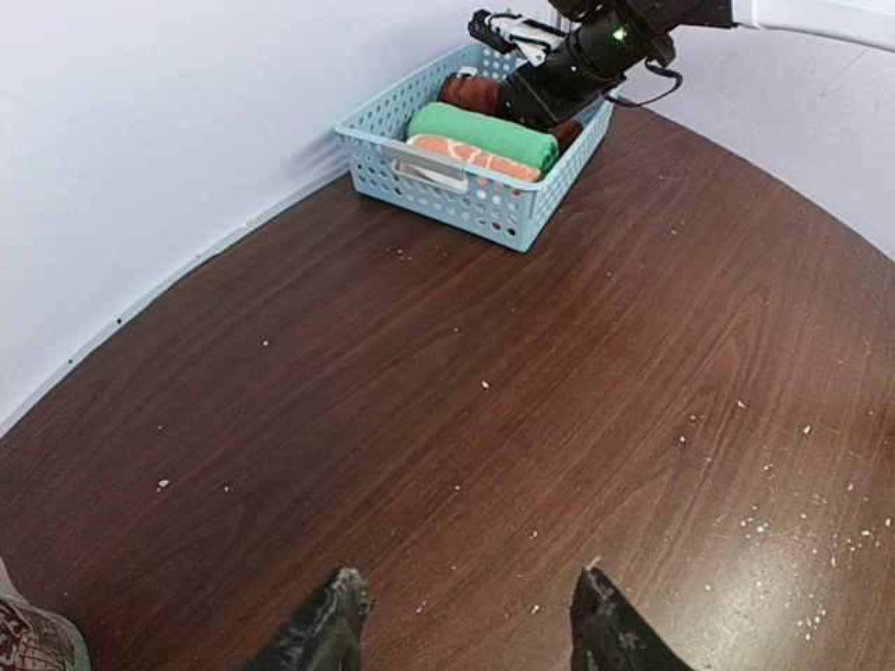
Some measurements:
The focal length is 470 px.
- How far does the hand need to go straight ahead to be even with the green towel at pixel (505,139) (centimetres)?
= 38.3
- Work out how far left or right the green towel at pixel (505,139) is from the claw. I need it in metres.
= right 0.037
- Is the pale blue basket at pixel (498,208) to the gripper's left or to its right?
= right
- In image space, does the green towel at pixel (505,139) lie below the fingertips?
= no
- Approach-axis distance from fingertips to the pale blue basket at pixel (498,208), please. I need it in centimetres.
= 33.1
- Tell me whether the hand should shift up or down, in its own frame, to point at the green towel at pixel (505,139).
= up
